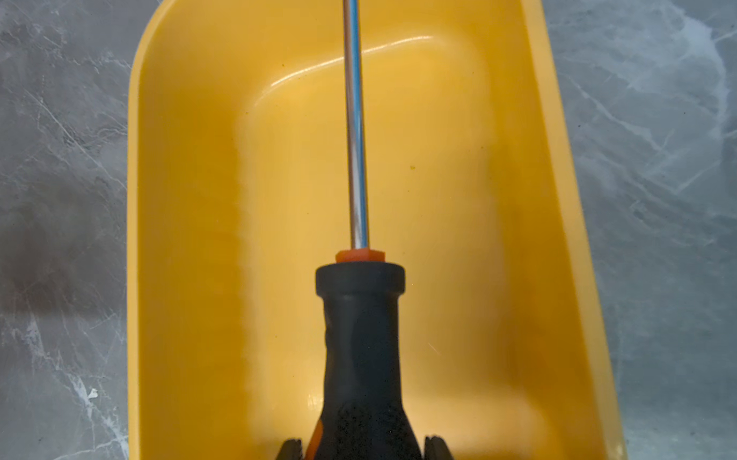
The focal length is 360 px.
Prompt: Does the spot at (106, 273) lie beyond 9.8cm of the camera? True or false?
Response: True.

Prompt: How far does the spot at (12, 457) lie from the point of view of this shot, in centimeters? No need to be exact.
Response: 24cm.

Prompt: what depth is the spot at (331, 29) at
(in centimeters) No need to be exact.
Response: 19cm.

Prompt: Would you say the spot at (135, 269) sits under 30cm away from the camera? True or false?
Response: True.

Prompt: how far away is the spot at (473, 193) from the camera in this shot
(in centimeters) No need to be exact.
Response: 17cm.

